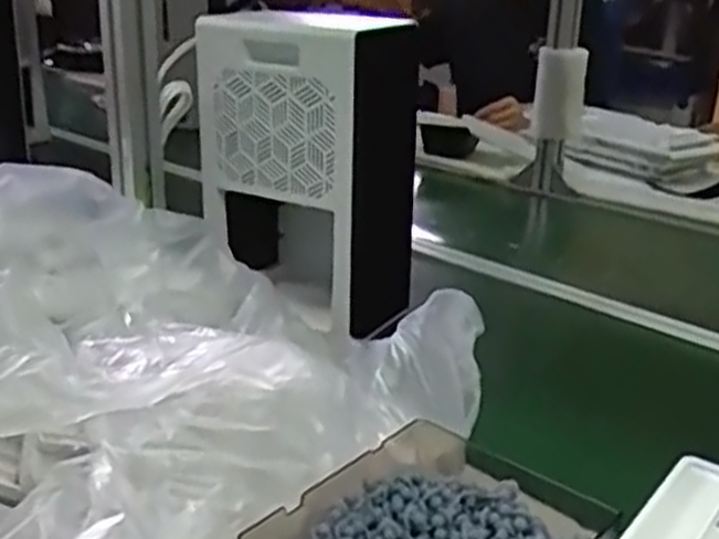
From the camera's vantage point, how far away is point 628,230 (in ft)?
5.574

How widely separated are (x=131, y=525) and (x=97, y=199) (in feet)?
1.576

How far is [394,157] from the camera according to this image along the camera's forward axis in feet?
3.248

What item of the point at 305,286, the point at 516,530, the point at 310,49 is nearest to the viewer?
the point at 516,530

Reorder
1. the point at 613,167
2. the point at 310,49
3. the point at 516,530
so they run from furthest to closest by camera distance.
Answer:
the point at 613,167 → the point at 310,49 → the point at 516,530

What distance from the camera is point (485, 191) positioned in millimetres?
1766

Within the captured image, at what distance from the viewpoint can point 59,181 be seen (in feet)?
2.716

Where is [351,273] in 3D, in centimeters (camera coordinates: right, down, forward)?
(-0.8, 0.4, 94.4)

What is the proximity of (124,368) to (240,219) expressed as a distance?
1.775 ft

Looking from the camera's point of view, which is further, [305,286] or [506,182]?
[506,182]

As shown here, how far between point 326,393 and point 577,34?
1.322m

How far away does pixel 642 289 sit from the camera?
5.756 ft

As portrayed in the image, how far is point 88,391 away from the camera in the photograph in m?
0.551

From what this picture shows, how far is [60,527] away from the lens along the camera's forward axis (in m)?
0.472

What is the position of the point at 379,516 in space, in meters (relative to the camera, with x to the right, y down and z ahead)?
(0.011, 0.141, 0.497)

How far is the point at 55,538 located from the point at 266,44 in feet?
2.026

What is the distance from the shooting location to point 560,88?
162.2 cm

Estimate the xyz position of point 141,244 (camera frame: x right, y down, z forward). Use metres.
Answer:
(-0.218, -0.025, 0.870)

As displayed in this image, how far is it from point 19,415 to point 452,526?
0.275 m

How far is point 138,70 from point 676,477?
71.2 centimetres

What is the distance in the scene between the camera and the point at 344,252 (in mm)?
954

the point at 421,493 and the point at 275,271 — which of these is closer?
the point at 421,493

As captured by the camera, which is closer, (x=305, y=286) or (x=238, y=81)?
(x=238, y=81)
